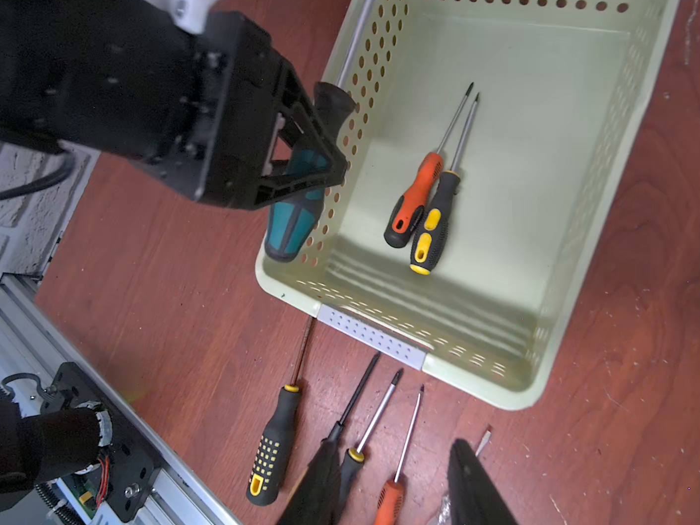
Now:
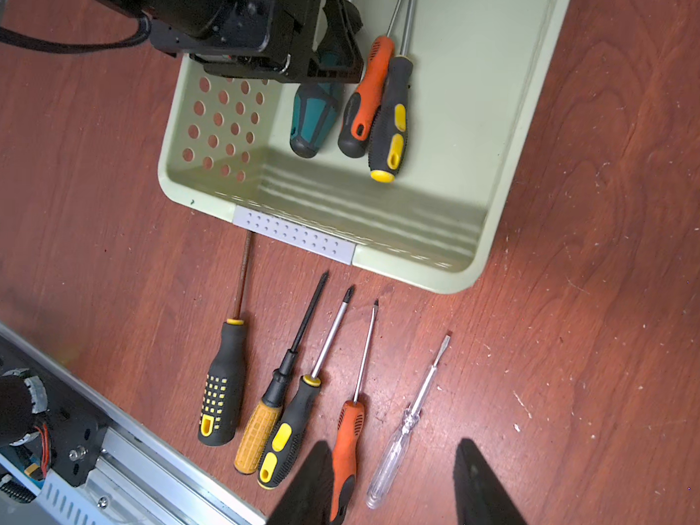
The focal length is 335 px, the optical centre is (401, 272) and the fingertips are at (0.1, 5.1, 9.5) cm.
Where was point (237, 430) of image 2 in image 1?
[281, 491]
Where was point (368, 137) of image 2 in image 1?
[407, 231]
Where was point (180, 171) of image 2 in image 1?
[273, 265]
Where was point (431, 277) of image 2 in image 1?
[493, 393]
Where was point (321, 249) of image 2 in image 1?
[394, 353]
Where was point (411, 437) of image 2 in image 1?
out of view
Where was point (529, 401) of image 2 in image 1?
[565, 508]
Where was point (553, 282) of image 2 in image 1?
[593, 393]
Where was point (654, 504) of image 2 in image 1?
out of view
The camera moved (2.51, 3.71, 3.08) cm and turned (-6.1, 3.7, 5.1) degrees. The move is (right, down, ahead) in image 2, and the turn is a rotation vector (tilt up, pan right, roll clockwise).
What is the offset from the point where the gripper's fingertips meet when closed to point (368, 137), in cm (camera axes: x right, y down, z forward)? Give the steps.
Match in image 1: (407, 231)
Lens distortion: small, but non-square pixels can throw off triangulation
Depth ≈ 24.3 cm
Right of the camera ≈ -2.4 cm
Down from the camera ≈ -9.2 cm
Offset = (right, down, depth) - fingertips = (-2.4, -9.2, 24.3) - (0.1, 5.1, 9.5) = (-2.5, -14.3, 14.8) cm
Between the fingers? no
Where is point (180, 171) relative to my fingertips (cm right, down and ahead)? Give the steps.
Match in image 1: (273, 265)
Lens distortion: small, but non-square pixels can throw off triangulation
Depth ≈ 21.9 cm
Right of the camera ≈ -14.5 cm
Down from the camera ≈ -6.2 cm
Offset = (right, down, depth) - fingertips = (-14.5, -6.2, 21.9) - (0.1, 5.1, 9.5) = (-14.6, -11.3, 12.4) cm
Between the fingers? no
